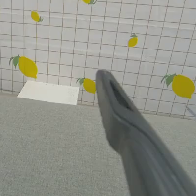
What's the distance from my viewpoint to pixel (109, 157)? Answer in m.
Roughly 0.368 m.
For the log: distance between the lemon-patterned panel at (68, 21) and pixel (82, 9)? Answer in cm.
Approximately 6.8 cm.
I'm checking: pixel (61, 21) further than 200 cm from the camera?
no
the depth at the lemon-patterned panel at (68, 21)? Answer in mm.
Roughly 885 mm.
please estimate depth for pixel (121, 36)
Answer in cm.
Roughly 91.9 cm.
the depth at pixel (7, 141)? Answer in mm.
I'd estimate 363 mm.
